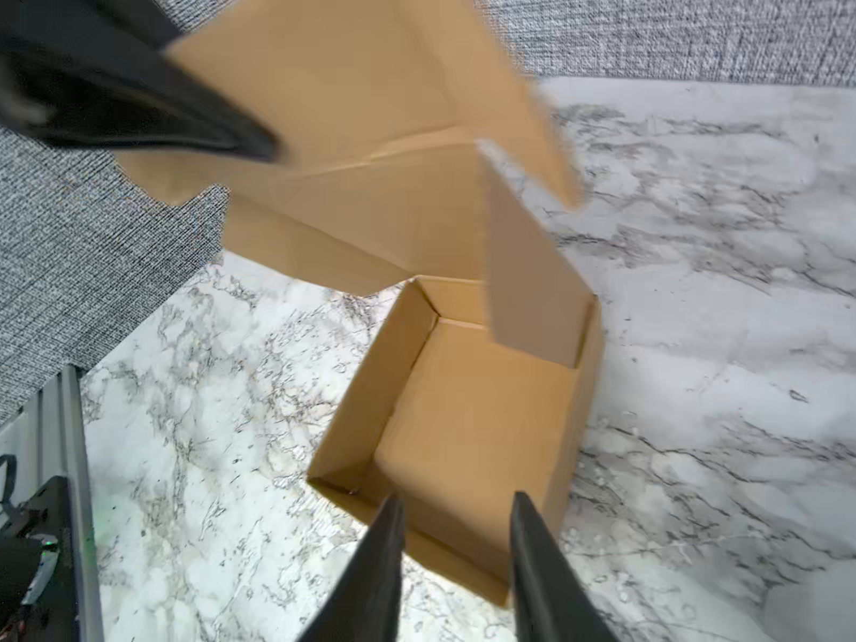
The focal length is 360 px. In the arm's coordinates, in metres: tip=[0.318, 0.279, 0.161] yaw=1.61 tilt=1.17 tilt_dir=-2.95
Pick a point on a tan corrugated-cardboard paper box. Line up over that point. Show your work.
Tan corrugated-cardboard paper box: pixel (379, 83)
Where the gripper would land: (550, 575)
Offset right in the image ≈ 0.006 m (as if seen from straight overhead; perspective puts the point's pixel left of the landing spot)
Offset up in the image ≈ 0.067 m
Image right, in the arm's axes = (cos(yaw), sin(yaw)) = (cos(1.61), sin(1.61)) = (-0.039, 0.999)
Image up, in the arm's axes = (-sin(yaw), cos(yaw)) = (-0.999, -0.039)
Move = offset right × image right + offset up × image up = 0.006 × (-0.039, 0.999) + 0.067 × (-0.999, -0.039) = (-0.067, 0.003) m
Target = tip + move = (0.318, 0.279) + (-0.067, 0.003) = (0.251, 0.282) m
Length of the move = √((-0.067)² + 0.003²) = 0.067 m
Lined up before the move (within 0.02 m)? 0.067 ≥ 0.02, so no
